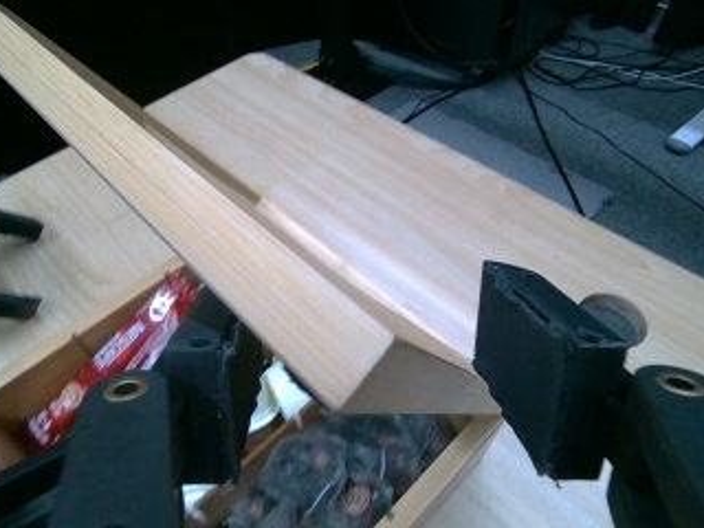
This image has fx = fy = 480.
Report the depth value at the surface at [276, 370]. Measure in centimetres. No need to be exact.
I'd estimate 29 cm.
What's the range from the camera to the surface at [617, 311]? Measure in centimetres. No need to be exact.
It's about 39 cm away.
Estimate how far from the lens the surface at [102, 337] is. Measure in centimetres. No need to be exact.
Estimated at 31 cm.
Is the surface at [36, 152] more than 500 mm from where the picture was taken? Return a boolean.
True
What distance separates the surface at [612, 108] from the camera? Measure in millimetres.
Around 1598 mm.
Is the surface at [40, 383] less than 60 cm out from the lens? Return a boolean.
True
